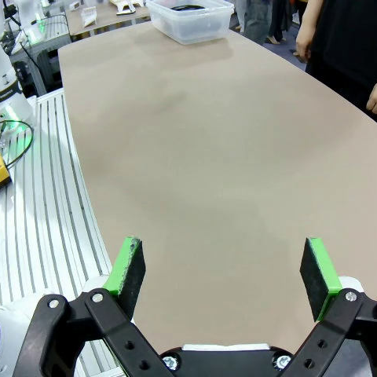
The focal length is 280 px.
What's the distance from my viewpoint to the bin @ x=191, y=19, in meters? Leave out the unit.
0.732
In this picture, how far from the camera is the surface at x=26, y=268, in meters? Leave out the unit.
0.515
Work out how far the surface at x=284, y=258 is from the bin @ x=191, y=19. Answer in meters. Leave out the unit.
0.715
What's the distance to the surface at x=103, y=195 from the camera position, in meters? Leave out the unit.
0.438
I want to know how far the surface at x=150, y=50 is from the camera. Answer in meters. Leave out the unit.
0.808
